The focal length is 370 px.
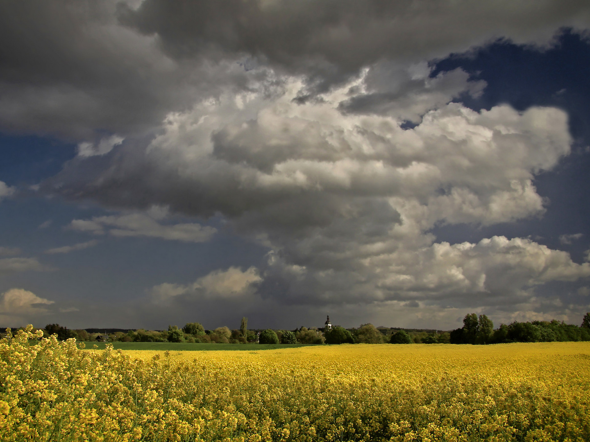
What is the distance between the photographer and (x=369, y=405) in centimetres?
1228

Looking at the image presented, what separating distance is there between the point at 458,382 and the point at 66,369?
46.4 feet

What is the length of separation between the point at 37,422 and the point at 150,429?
220 centimetres

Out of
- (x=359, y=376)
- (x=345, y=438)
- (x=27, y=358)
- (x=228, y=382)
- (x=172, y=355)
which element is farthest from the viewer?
(x=172, y=355)

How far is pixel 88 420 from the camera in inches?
237

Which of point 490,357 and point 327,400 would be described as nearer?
point 327,400

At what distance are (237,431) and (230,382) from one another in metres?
3.24

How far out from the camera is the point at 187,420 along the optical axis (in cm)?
961

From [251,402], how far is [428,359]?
54.7ft

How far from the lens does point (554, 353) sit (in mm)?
32128

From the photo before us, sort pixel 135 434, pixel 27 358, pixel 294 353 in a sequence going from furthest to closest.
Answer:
1. pixel 294 353
2. pixel 27 358
3. pixel 135 434

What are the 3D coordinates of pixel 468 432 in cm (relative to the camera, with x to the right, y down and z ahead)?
(506, 625, 1143)

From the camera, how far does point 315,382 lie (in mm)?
14091

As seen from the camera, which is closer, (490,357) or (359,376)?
(359,376)

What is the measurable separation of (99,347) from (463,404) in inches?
555

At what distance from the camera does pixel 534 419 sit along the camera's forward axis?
12317 millimetres

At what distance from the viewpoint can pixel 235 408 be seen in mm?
10589

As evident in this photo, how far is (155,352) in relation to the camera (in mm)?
29232

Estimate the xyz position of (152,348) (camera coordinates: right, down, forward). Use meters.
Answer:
(-18.75, 16.75, 47.44)

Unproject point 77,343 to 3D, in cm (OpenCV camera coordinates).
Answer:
(-749, 424, 1228)

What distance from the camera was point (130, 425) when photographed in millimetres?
7091

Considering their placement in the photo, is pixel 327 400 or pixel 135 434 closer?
pixel 135 434

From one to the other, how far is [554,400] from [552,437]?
7.36 feet
